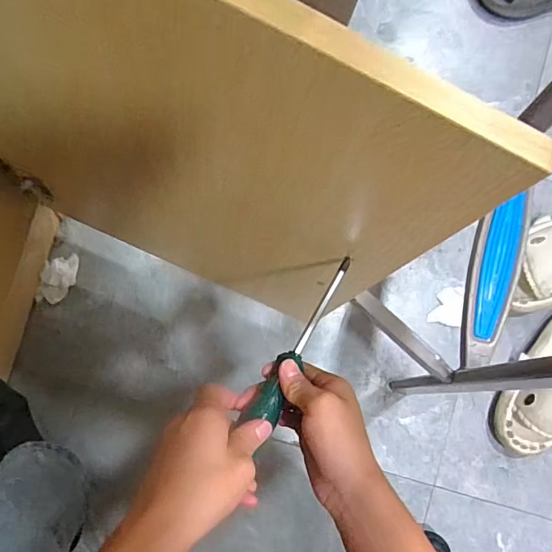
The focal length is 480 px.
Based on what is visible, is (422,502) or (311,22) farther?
(422,502)

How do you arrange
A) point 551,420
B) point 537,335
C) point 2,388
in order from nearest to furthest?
point 2,388
point 551,420
point 537,335

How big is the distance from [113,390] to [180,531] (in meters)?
0.50

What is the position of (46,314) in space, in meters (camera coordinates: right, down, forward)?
(-0.340, 0.065, 0.728)

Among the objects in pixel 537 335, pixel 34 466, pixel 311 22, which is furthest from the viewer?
pixel 537 335

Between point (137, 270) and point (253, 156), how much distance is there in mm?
483

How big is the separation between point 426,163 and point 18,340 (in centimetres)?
65.0

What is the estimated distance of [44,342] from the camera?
0.72m

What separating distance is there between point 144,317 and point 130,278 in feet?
0.21

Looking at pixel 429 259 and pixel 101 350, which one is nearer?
pixel 101 350

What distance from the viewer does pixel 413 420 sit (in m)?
0.78

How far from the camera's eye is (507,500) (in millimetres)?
761

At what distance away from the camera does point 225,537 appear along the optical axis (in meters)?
0.69

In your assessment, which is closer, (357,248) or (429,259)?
(357,248)

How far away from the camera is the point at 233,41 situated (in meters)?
0.25

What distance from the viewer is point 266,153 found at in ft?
1.07

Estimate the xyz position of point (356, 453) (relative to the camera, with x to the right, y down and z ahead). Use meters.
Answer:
(0.057, 0.127, 0.321)

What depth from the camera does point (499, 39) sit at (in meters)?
0.95

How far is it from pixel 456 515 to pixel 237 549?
371 mm

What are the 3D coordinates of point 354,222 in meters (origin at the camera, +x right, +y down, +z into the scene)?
(0.058, -0.034, 0.366)

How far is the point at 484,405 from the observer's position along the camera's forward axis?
78.9cm

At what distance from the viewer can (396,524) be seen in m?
0.30

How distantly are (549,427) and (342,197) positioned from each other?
624 millimetres
